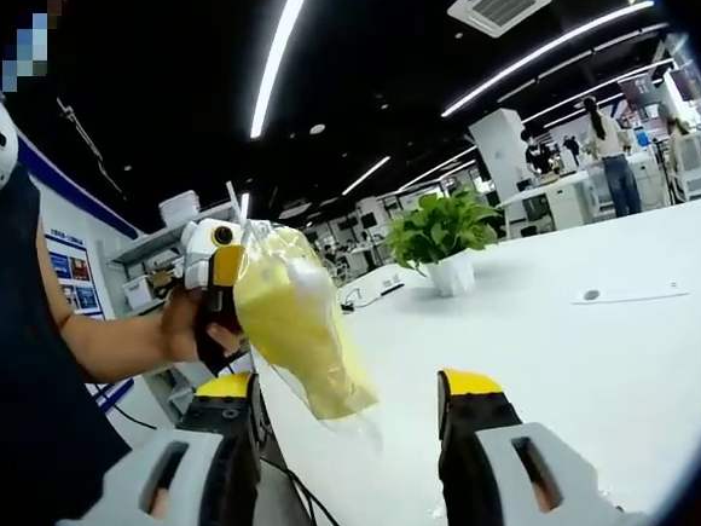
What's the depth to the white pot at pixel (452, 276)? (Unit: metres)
0.723 metres.
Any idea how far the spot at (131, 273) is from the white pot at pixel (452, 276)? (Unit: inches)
126.2 inches.
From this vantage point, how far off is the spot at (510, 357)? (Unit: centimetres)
35.0 centimetres.
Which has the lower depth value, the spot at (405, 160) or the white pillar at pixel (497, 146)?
The white pillar at pixel (497, 146).
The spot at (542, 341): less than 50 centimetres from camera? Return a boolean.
True
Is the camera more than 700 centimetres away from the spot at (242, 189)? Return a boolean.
False
